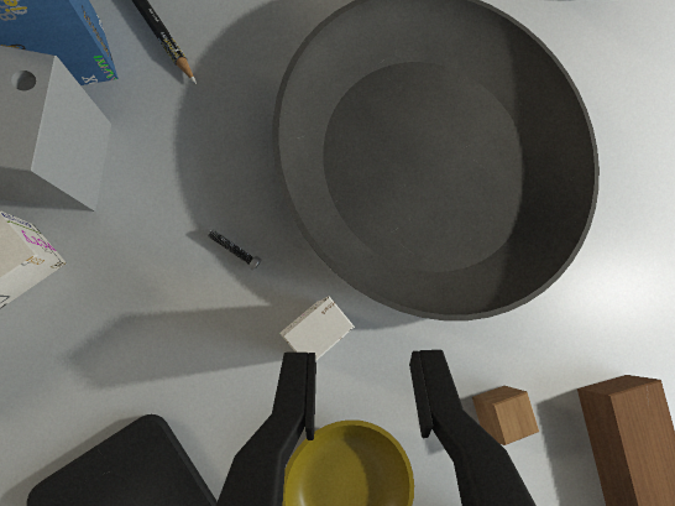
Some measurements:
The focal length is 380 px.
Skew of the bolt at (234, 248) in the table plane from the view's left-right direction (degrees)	34°
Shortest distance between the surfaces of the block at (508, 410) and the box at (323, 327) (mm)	105 mm
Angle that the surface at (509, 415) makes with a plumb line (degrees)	90°
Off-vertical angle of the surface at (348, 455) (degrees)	90°
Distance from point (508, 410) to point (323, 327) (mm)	134 mm
